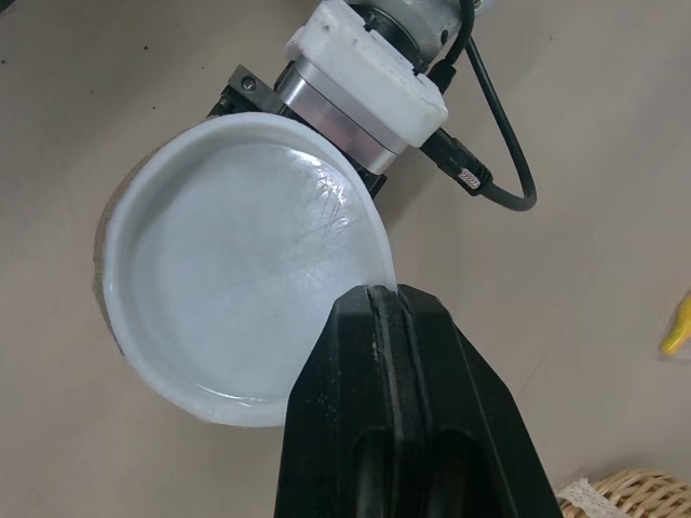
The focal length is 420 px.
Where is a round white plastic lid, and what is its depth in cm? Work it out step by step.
Position in the image: (248, 223)
Opposite edges: (144, 378), (335, 148)
Span in the image = sqrt((335 - 144)^2 + (378 - 148)^2) = 299 px
Physical span ≈ 6.9 cm
Depth = focal length * physical span / span in the image = 420 * 6.9 / 299 = 9.7 cm
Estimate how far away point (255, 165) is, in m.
0.10
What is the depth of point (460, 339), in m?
0.07
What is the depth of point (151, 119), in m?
0.21
